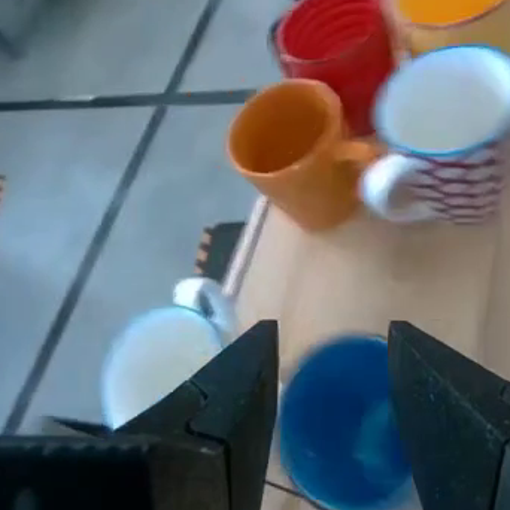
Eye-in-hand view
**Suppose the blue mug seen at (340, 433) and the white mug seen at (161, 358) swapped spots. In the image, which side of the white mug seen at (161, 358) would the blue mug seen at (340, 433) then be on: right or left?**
Left

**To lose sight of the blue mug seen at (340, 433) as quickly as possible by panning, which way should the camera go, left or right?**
Left

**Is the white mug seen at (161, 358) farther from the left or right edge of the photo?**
Right

